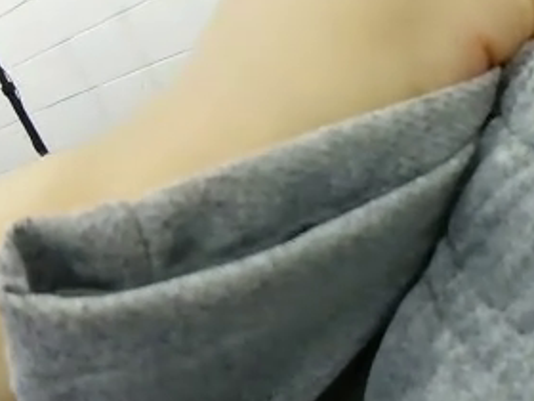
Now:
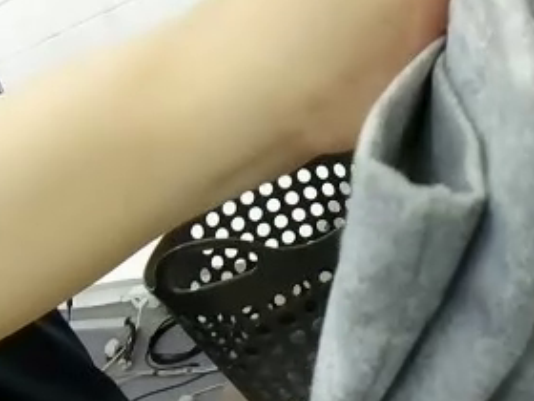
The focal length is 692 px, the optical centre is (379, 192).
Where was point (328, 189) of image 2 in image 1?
hidden
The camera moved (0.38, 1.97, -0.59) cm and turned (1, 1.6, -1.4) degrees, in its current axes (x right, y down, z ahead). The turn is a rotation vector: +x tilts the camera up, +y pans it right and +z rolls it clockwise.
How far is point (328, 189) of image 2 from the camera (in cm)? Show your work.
Same point in image 1: hidden, so can't triangulate
Depth ≈ 72.4 cm
